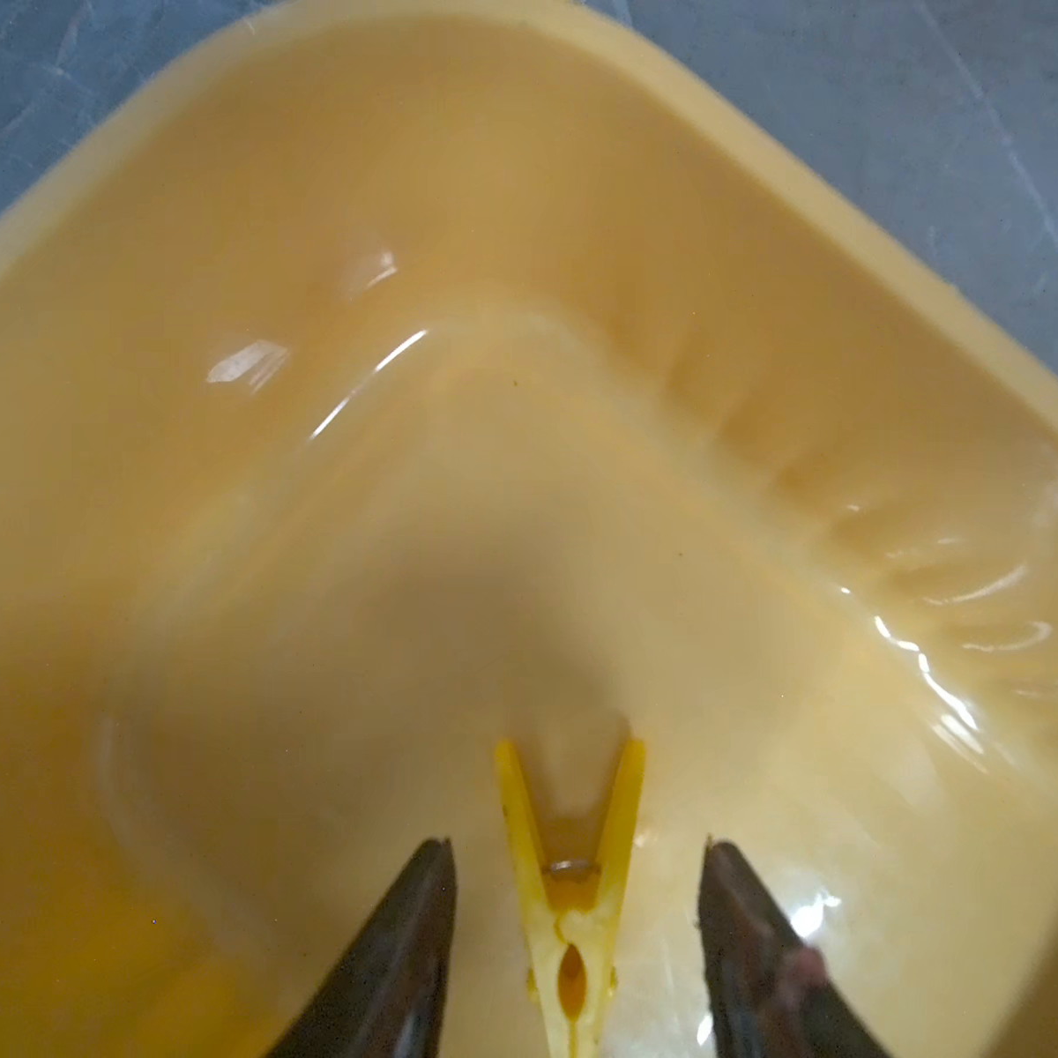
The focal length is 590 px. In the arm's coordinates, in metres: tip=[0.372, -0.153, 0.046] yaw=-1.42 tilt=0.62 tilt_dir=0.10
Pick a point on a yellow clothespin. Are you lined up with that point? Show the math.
Yellow clothespin: pixel (571, 927)
Where the gripper would land if it went straight down: (584, 812)
Error right in the picture ≈ -0.002 m
Error up in the picture ≈ -0.015 m
Picture right, in the arm's axes = (cos(yaw), sin(yaw)) = (cos(-1.42), sin(-1.42)) = (0.150, -0.989)
Picture up, in the arm's axes = (-sin(yaw), cos(yaw)) = (0.989, 0.150)
Move = error right · picture right + error up · picture up = -0.002 · (0.150, -0.989) + (-0.015) · (0.989, 0.150) = (-0.015, 0.000) m
Goal = tip + move = (0.372, -0.153) + (-0.015, 0.000) = (0.357, -0.153) m
Length of the move = √((-0.015)² + 0.000²) = 0.015 m
Lined up (within 0.02 m)? 0.015 < 0.02, so yes
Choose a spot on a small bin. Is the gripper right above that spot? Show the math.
Small bin: pixel (410, 182)
Where the gripper would land if it went straight down: (584, 812)
Error right in the picture ≈ -0.032 m
Error up in the picture ≈ 0.105 m
Picture right, in the arm's axes = (cos(yaw), sin(yaw)) = (cos(-1.42), sin(-1.42)) = (0.150, -0.989)
Picture up, in the arm's axes = (-sin(yaw), cos(yaw)) = (0.989, 0.150)
Move = error right · picture right + error up · picture up = -0.032 · (0.150, -0.989) + 0.105 · (0.989, 0.150) = (0.099, 0.047) m
Goal = tip + move = (0.372, -0.153) + (0.099, 0.047) = (0.471, -0.106) m
Length of the move = √(0.099² + 0.047²) = 0.110 m
Lined up (within 0.02 m)? 0.110 ≥ 0.02, so no
